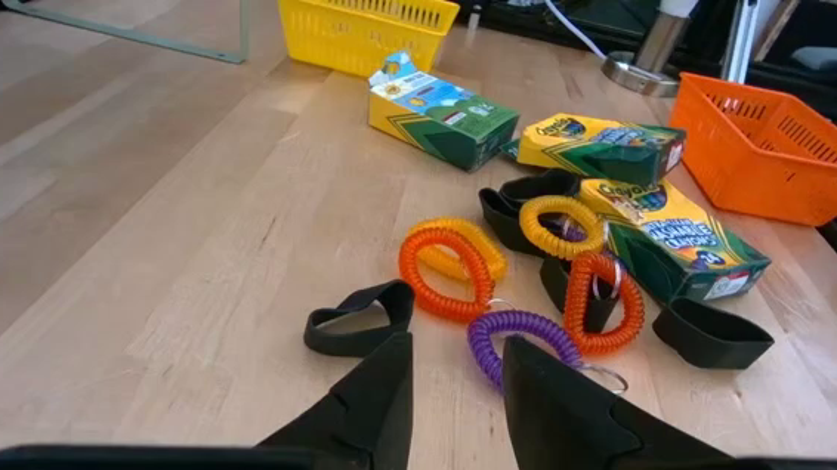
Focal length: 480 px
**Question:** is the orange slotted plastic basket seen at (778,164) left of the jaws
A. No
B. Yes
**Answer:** A. No

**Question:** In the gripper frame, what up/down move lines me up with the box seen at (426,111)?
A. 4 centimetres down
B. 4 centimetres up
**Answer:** B. 4 centimetres up

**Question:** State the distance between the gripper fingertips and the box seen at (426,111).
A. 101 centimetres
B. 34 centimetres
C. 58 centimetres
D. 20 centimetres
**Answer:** B. 34 centimetres

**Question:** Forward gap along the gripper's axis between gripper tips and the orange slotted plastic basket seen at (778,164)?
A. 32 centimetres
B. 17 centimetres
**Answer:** A. 32 centimetres

